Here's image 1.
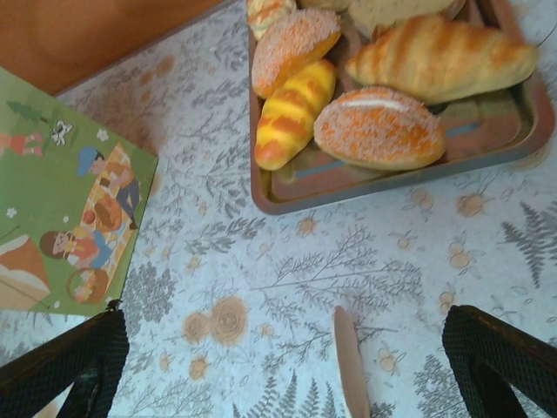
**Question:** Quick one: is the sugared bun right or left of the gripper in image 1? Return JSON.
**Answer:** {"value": "right"}

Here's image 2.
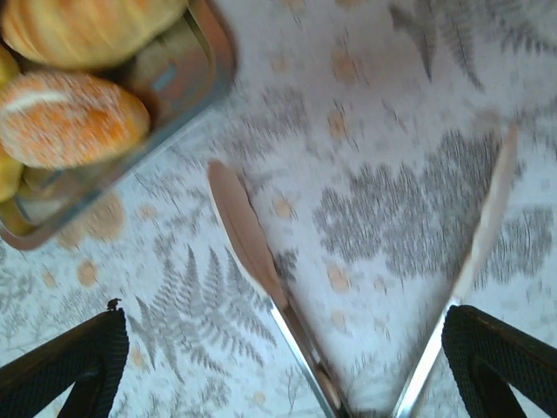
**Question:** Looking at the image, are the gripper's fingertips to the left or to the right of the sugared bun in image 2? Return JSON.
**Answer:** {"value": "right"}

